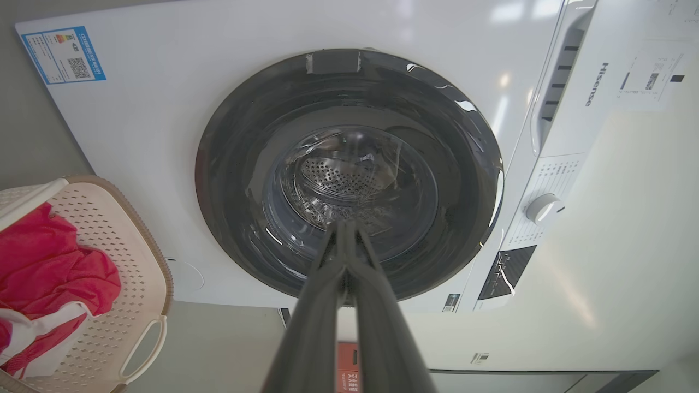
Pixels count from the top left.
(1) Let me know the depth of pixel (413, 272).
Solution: 0.560 m.
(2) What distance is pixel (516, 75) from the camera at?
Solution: 0.358 m.
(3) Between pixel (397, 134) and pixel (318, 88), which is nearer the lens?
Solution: Pixel (318, 88).
